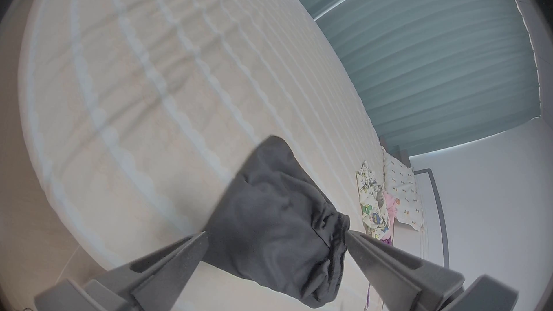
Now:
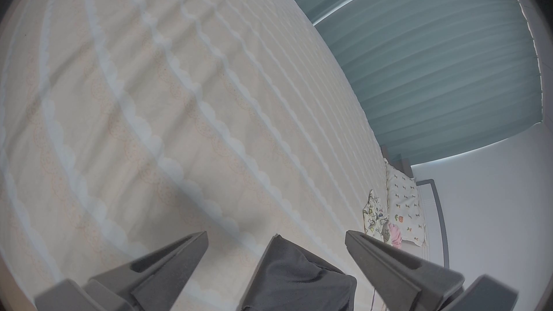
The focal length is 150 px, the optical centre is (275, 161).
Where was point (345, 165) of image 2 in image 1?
[336, 125]
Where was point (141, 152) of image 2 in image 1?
[186, 52]
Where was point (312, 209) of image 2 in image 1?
[304, 137]
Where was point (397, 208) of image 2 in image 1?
[394, 190]
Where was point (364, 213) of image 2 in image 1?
[357, 174]
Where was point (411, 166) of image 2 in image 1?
[409, 157]
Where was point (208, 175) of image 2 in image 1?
[225, 77]
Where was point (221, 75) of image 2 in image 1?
[237, 31]
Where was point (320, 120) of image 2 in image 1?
[313, 82]
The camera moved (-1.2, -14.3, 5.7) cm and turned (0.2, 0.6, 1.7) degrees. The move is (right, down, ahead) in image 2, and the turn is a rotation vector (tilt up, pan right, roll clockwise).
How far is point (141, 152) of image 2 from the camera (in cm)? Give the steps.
Match in image 1: (186, 52)
Lens distortion: too large to triangulate
Depth ≈ 10.7 cm
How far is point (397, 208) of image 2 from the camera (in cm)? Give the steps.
Match in image 1: (394, 190)
Lens distortion: too large to triangulate
Depth ≈ 88.4 cm
